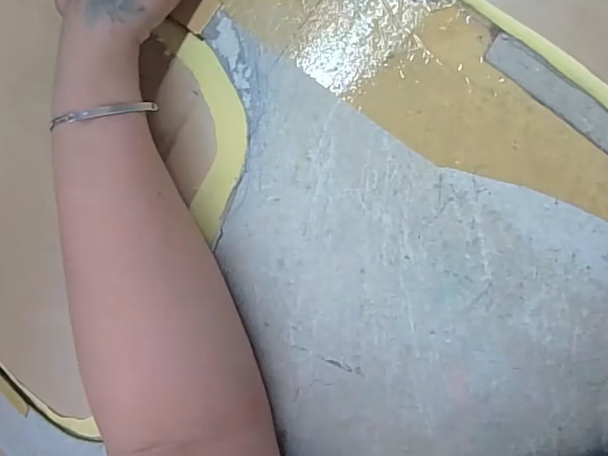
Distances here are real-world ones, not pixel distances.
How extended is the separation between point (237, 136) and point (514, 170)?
0.449 ft

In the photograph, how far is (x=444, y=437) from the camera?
0.849 ft

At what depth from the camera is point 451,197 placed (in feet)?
0.774

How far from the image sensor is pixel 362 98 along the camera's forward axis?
239mm

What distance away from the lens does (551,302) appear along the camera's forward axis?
23.1 cm

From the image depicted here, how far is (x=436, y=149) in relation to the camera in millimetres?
234

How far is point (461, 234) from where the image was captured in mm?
239

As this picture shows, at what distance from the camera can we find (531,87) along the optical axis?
8.49 inches

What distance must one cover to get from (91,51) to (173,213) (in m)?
0.085

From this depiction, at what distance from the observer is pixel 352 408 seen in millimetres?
270

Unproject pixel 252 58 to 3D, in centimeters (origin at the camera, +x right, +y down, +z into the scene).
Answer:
(-2.9, -8.3, 24.9)

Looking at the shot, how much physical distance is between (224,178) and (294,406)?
128 mm

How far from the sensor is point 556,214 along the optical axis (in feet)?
0.735

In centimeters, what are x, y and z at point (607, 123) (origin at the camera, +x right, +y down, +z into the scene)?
(14.1, -4.9, 20.9)

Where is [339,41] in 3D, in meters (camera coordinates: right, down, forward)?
(0.014, -0.089, 0.237)
